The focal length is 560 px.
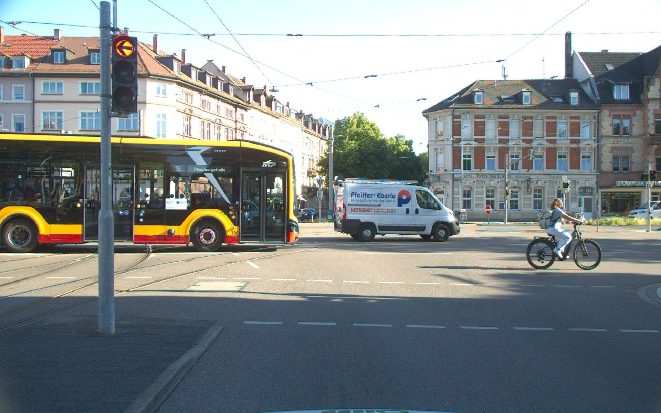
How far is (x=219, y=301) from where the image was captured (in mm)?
8185

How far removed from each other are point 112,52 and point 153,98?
54.5 metres

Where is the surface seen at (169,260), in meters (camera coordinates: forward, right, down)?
(14.08, -4.21, 1.39)

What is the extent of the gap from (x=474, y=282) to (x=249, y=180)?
26.4 feet

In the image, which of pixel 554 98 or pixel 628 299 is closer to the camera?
pixel 628 299

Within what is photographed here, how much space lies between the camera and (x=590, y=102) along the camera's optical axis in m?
58.8

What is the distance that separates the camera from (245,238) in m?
16.7

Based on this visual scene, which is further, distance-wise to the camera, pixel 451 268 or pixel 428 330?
pixel 451 268

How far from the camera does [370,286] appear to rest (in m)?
10.2

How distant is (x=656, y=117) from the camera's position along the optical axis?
57815 mm

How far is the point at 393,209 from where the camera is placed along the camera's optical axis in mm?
21677

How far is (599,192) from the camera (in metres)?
58.1

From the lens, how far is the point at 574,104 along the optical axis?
58099 millimetres

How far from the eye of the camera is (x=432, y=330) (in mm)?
6799

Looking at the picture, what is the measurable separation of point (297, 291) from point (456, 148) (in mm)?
50817

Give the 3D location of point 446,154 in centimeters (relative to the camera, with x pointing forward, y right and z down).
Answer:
(5827, 1158, -489)

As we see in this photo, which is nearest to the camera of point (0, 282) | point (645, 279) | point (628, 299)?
point (628, 299)

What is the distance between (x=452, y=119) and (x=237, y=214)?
44.8m

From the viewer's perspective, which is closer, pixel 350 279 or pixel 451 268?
pixel 350 279

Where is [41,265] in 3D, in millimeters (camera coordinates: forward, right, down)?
(13016, -6893, 1386)

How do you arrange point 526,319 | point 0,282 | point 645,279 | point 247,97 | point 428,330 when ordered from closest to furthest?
1. point 428,330
2. point 526,319
3. point 0,282
4. point 645,279
5. point 247,97

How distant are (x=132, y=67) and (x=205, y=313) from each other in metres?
3.12

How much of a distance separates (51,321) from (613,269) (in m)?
12.1
